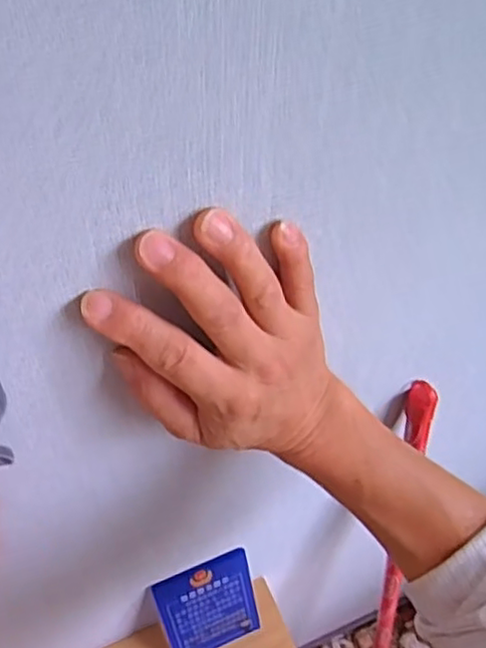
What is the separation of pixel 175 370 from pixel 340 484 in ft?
0.48

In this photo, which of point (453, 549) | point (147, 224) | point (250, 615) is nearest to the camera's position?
point (147, 224)

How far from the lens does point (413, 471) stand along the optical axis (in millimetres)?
404

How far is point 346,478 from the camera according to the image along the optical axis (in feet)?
1.29

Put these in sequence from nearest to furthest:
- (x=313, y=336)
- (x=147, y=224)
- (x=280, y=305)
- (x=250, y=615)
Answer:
(x=147, y=224)
(x=280, y=305)
(x=313, y=336)
(x=250, y=615)

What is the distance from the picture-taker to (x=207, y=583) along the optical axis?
0.67 m

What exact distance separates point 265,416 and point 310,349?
0.04 meters

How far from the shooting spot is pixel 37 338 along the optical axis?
0.998ft

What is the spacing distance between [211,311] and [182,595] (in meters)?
0.46

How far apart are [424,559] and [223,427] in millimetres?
158

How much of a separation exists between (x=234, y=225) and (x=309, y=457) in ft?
0.54

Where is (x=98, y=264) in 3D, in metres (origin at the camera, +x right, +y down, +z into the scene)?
(-0.062, -0.026, 0.283)

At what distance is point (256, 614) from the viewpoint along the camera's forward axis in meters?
0.71

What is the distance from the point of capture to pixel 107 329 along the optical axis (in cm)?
29.2

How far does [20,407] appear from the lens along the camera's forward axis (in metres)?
0.34

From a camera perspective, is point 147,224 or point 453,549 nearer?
point 147,224

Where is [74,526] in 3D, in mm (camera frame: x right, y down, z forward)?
(-121, 145, 476)

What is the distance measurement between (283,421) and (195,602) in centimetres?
38.1

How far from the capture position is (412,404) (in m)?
0.53

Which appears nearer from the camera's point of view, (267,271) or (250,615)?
(267,271)

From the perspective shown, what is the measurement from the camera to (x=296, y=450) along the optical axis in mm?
388

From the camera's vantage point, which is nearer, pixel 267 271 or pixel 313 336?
pixel 267 271

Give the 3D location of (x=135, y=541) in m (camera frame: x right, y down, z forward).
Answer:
(-0.092, 0.184, 0.562)
